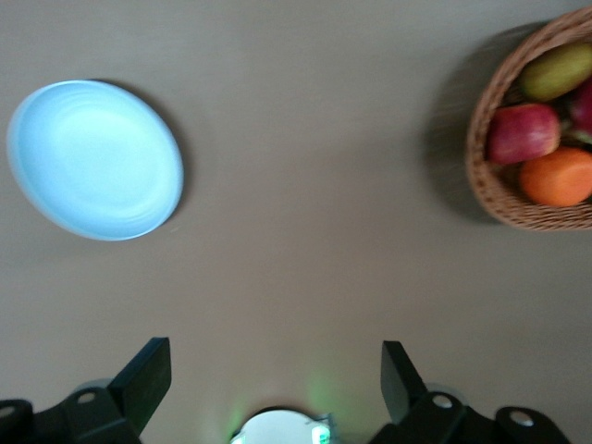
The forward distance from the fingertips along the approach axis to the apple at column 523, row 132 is twenty-two centimetres.
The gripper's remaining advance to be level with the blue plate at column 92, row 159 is twenty-nine centimetres.
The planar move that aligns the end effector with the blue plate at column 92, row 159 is twenty-five centimetres left and twelve centimetres up.
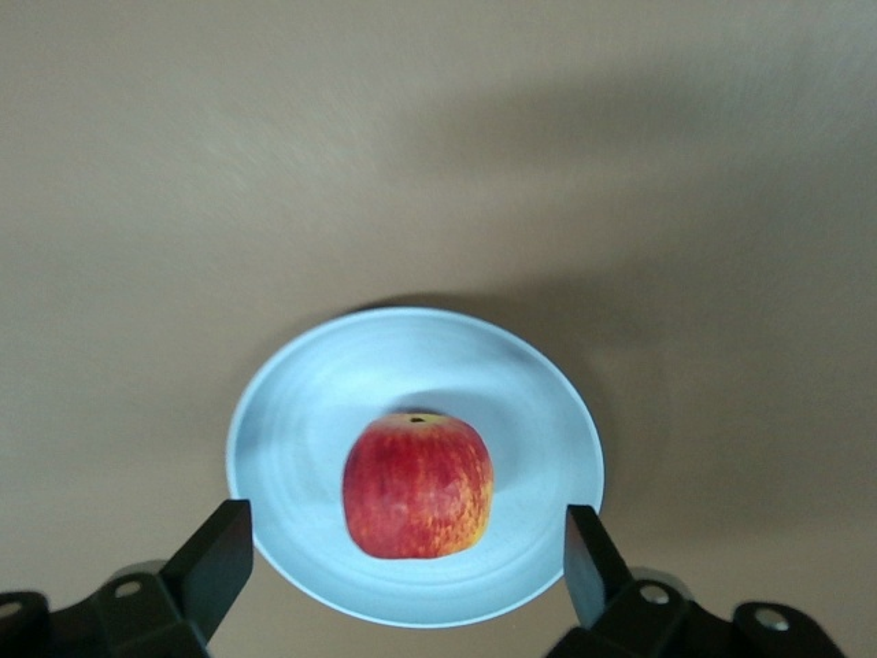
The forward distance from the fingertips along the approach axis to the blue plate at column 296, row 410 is twelve centimetres.
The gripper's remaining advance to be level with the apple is five centimetres.
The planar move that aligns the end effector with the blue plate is seven centimetres left and one centimetre up.
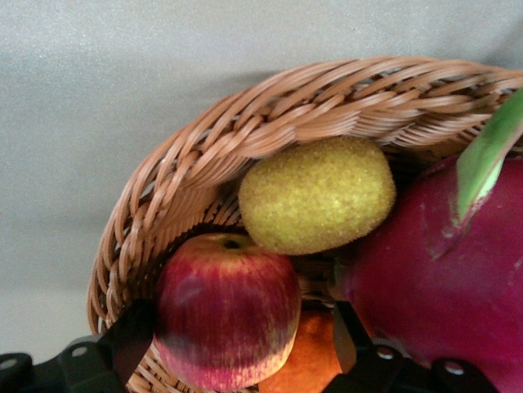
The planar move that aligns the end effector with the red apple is zero centimetres left and two centimetres up.
